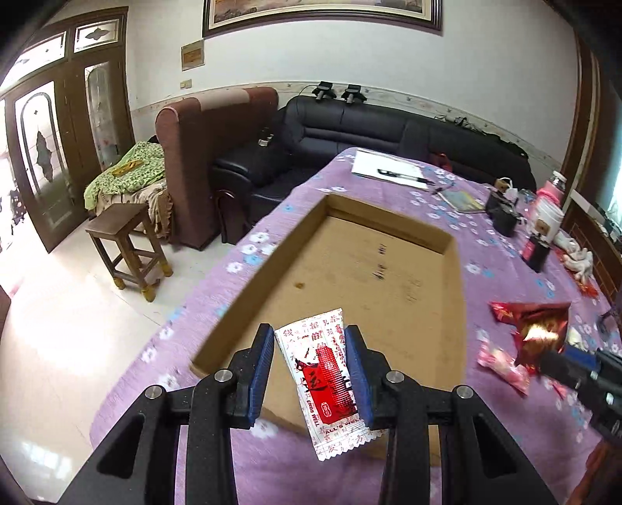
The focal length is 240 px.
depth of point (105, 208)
141.8 cm
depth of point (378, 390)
7.5 cm
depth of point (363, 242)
32.6 cm
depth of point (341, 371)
10.7 cm
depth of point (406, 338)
21.8 cm
